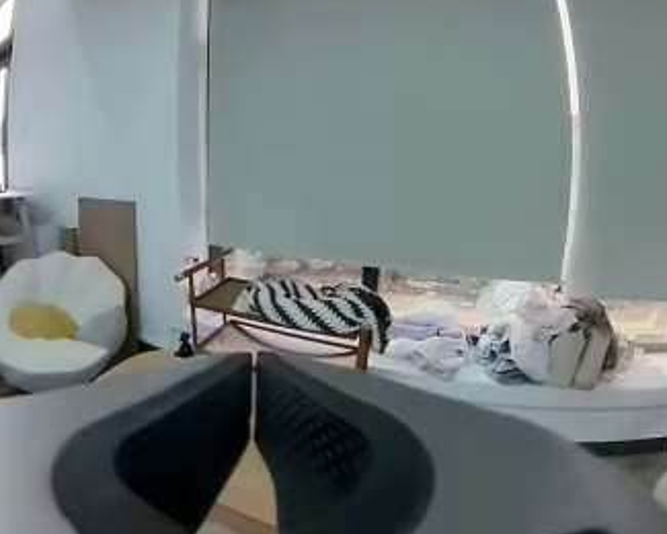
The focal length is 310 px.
Camera-to-black-and-white striped cloth at column 317, row 304 range (metres)?

~1.01 m

Looking at this photo, what's the depth of the surface at column 124, row 93 (metres)?

~1.30 m

distance camera the low wooden rack at column 290, row 337
[metres]

~1.42 m

the depth at the surface at column 304, row 294 (metres)?

~1.21 m

